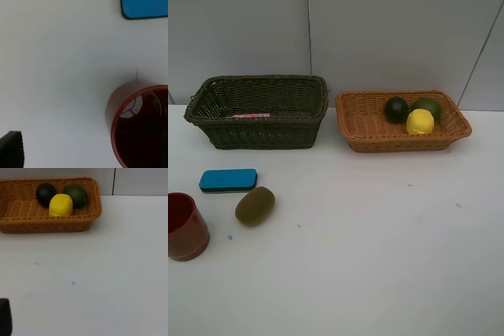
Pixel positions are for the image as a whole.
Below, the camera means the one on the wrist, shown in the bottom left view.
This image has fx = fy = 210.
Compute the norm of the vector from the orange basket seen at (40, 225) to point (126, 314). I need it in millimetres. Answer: roughly 281 millimetres
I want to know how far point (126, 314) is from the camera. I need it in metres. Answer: Approximately 0.388 metres.
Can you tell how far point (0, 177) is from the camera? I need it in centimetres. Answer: Depth: 64.4 centimetres.
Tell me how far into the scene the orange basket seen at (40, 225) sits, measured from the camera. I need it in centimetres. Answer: It's roughly 50.6 centimetres from the lens.
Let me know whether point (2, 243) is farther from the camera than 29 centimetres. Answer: yes
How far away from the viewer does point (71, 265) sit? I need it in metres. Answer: Its depth is about 0.470 metres.
